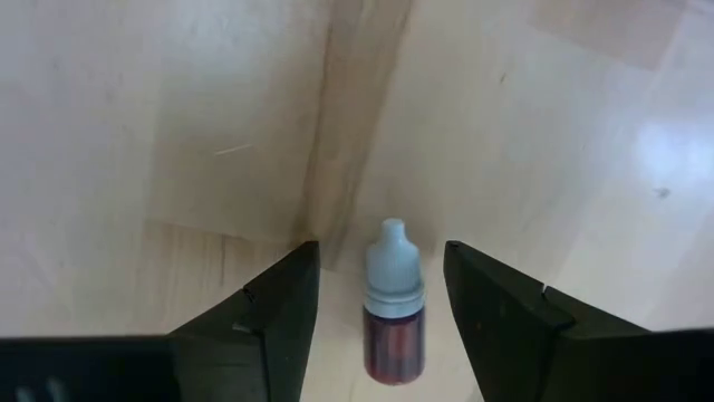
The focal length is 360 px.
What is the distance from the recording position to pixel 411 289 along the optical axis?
10.2 centimetres

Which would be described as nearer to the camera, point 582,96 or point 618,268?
point 582,96

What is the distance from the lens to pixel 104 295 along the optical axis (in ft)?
0.350

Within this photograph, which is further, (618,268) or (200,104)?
(618,268)

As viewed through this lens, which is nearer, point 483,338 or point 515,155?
point 483,338

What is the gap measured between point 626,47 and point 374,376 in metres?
0.120

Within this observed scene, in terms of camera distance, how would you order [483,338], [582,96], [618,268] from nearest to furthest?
[483,338]
[582,96]
[618,268]

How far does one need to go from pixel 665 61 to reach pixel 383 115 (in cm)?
8.5

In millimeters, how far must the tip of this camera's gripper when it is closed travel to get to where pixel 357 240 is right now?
12

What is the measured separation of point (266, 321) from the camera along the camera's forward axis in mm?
62

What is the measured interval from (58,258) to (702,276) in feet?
0.703

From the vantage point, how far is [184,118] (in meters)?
0.095

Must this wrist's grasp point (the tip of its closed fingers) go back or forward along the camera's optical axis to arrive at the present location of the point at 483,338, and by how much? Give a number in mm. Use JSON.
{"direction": "back", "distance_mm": 27}

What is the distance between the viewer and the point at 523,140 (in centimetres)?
10.8

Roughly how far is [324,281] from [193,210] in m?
0.044

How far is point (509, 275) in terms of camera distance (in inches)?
3.17

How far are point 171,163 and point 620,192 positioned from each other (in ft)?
0.452

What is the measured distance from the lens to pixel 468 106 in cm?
10.2

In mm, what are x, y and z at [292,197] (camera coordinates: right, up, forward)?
(-18, 1, 104)

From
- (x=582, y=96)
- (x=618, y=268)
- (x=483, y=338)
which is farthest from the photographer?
(x=618, y=268)

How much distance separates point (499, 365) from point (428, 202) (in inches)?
1.93

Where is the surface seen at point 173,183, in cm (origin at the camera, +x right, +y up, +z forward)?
(-5.0, 0.4, 9.9)

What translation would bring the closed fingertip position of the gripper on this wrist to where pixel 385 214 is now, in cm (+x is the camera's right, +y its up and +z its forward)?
(-0.1, 1.4, 0.1)

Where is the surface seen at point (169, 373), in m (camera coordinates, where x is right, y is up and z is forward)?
(-0.018, -0.017, 0.035)

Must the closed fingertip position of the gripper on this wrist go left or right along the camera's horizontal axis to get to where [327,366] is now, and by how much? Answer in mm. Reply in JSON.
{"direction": "left", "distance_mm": 20}

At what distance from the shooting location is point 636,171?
115mm

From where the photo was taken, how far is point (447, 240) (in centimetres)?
11.5
